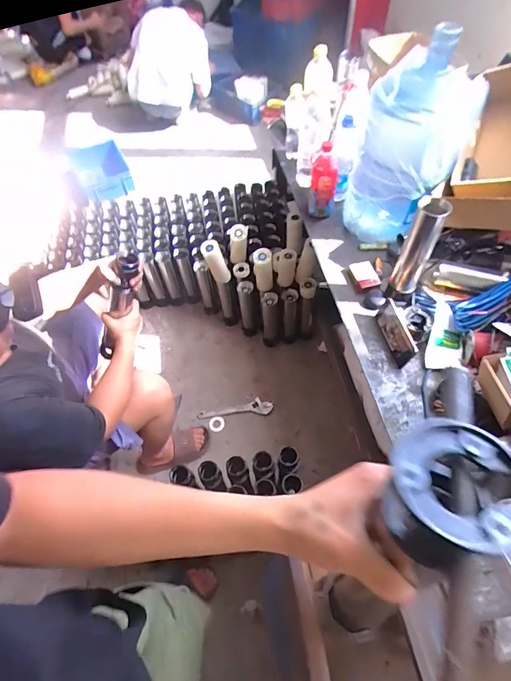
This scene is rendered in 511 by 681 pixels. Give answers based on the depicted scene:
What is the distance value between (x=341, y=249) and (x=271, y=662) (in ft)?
3.978

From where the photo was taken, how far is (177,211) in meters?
1.834

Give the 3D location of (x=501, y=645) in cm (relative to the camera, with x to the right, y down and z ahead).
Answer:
(32.0, 39.7, 51.0)

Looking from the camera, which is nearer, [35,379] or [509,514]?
[509,514]

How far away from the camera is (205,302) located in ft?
5.885

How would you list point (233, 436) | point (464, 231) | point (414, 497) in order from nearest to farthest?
point (414, 497), point (464, 231), point (233, 436)

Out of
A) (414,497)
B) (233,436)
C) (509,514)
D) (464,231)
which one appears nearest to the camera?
(414,497)

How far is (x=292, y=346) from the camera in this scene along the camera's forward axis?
174.5cm

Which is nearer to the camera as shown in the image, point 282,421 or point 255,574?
point 255,574

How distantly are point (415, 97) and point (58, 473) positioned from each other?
102.9 cm

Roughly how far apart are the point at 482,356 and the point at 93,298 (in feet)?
3.647

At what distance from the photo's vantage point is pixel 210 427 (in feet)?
5.092

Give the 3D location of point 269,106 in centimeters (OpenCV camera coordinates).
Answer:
(6.2, -102.4, 171.4)

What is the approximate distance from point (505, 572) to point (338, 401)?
107.6 centimetres

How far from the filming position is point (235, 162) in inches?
95.51

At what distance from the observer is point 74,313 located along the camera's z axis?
1.161m

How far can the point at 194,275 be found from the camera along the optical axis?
172.0cm

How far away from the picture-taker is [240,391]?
5.278 ft

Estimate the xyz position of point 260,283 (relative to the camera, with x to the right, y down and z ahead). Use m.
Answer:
(0.020, -0.236, 1.636)

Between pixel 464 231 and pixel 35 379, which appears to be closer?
pixel 35 379

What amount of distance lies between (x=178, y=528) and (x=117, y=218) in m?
1.742

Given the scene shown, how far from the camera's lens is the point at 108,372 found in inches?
42.28

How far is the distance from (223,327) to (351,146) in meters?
0.935
